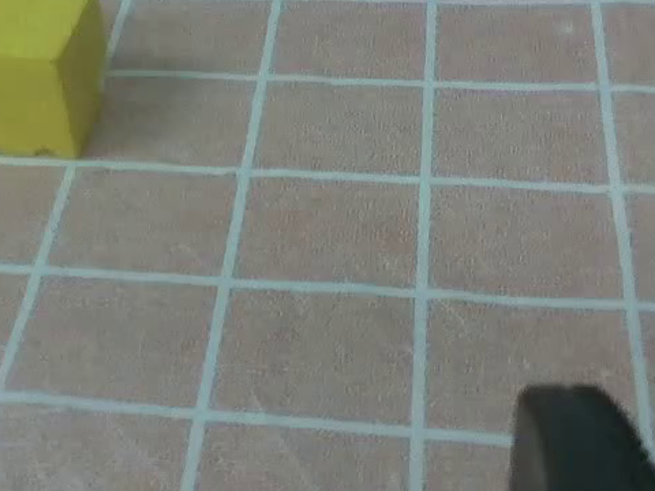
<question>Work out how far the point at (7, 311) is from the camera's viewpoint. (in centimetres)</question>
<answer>Roughly 30.2 cm</answer>
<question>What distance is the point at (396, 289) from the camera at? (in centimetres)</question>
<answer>Roughly 30.5 cm</answer>
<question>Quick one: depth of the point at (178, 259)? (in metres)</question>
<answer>Roughly 0.313 m</answer>
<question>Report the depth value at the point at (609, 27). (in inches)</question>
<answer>Roughly 14.7 in</answer>
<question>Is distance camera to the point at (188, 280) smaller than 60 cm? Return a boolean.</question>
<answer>True</answer>
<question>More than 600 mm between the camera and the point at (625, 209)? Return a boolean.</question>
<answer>False</answer>
